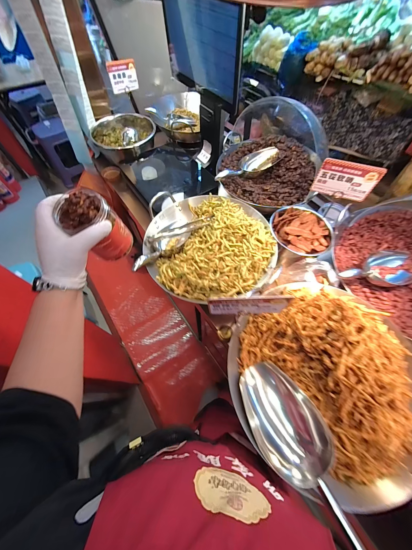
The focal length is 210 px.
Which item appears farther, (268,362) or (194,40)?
(194,40)

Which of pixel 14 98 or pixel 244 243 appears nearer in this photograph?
pixel 244 243

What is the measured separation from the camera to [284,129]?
5.864ft

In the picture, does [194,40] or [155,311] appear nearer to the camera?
[194,40]

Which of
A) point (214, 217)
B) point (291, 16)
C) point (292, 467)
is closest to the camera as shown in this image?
point (292, 467)

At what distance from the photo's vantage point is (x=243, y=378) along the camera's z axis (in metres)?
0.433

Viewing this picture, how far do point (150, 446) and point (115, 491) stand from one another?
0.741 feet

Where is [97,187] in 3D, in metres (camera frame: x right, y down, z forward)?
(-0.582, -0.471, 1.111)

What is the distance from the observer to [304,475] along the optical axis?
0.327 m

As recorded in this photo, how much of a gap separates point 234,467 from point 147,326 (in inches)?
49.71

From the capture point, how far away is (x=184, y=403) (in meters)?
1.217

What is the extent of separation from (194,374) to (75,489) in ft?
3.699

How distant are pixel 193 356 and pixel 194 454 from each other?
1.029 meters

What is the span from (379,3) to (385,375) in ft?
6.800

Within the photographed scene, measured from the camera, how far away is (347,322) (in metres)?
0.402

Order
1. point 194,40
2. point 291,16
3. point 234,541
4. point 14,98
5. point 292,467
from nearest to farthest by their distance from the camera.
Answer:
point 234,541, point 292,467, point 194,40, point 291,16, point 14,98

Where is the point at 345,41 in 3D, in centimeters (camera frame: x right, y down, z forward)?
(84.0, -140.8, 124.6)

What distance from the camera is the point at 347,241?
615 mm

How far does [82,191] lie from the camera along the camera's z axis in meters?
0.318

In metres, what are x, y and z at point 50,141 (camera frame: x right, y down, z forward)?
(-1.404, -1.198, 1.861)

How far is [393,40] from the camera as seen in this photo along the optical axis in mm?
1227

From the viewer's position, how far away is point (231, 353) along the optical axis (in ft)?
1.448

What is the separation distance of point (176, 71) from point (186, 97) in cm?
9.2
